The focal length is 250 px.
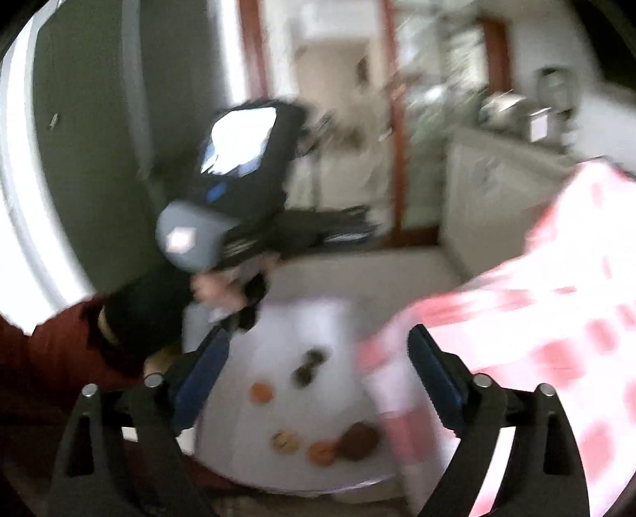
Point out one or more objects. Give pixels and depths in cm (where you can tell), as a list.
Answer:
- white table [302, 318]: 48.9 cm
- dark green wall [93, 134]
- red-and-white checked cloth [543, 318]

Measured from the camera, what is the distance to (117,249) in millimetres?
599

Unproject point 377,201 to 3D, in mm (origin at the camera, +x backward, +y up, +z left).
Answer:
(-1624, 382, -398)

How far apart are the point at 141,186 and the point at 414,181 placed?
4.774 ft

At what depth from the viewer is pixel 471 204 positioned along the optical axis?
3.419 ft

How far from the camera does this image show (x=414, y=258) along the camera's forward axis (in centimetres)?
148.1

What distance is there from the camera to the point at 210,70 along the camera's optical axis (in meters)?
0.815

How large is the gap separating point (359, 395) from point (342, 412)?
0.144ft

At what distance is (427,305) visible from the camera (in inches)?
9.68

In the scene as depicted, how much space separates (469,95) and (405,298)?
133.8cm

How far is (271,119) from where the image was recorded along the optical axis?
0.148 metres

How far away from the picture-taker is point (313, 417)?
1.178ft

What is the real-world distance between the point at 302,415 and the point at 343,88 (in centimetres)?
151.6

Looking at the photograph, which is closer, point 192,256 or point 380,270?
point 192,256

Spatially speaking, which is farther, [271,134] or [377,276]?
[377,276]

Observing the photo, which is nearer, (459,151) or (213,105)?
(213,105)

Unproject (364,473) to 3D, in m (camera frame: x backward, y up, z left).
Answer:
(-0.264, -0.314, -0.068)

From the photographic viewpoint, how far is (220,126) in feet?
0.577
